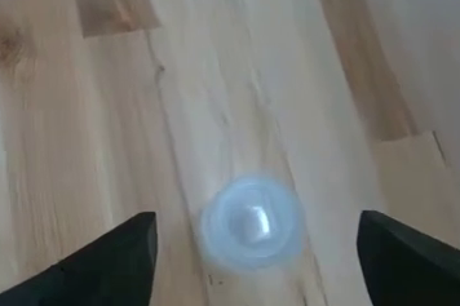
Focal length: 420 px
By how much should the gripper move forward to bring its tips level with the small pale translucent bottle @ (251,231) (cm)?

7.7 centimetres

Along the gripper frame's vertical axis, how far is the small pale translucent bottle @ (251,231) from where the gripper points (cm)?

Down: 4.5 centimetres

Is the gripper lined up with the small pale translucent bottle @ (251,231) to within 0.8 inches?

No

